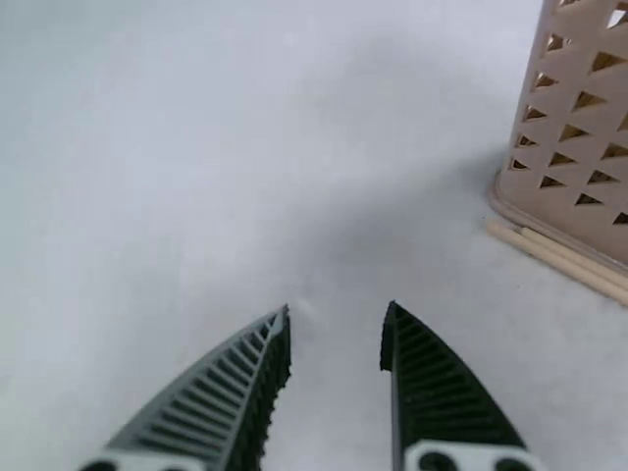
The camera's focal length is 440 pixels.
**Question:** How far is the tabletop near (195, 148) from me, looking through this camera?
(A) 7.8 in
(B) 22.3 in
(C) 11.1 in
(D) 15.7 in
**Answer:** (C)

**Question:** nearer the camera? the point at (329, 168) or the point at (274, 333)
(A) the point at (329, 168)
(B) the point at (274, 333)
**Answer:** (B)

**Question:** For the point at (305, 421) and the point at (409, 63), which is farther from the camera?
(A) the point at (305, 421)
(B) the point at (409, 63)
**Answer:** (B)

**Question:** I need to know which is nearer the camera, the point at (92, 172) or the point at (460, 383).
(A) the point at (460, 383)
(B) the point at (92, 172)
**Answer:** (A)

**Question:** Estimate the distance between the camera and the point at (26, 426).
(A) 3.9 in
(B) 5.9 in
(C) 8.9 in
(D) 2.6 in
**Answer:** (C)

